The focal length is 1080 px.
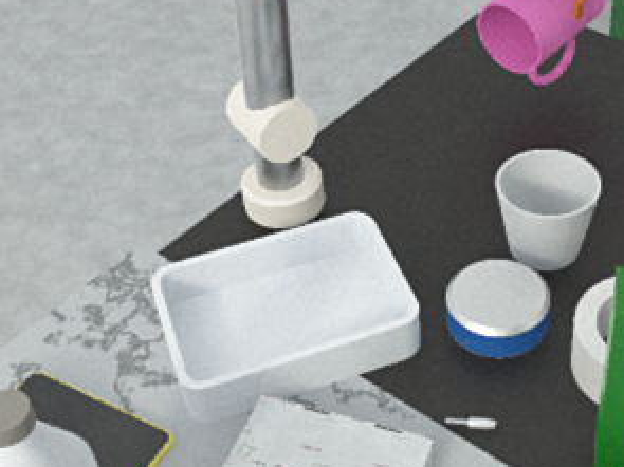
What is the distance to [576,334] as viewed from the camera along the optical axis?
816mm

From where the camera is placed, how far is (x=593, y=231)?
95.8cm

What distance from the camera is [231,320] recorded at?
0.92 metres

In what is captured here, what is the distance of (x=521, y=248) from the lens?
919mm

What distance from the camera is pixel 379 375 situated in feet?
2.84

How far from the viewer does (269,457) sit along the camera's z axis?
2.605 feet

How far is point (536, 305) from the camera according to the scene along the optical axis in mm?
856

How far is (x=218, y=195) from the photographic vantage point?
7.754ft
